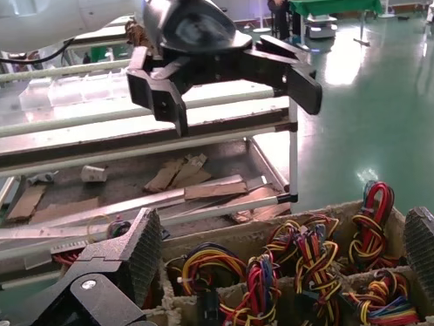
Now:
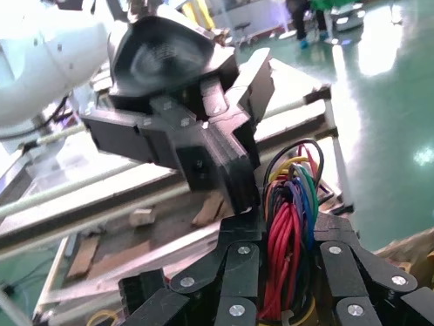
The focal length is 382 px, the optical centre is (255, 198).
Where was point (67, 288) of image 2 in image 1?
[7, 229]
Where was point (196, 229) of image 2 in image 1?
[147, 194]
